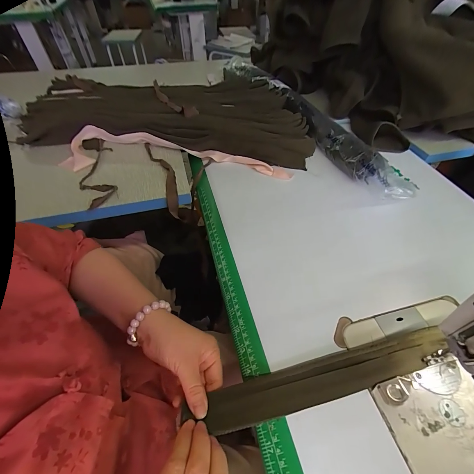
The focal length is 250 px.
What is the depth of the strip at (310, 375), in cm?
27.3
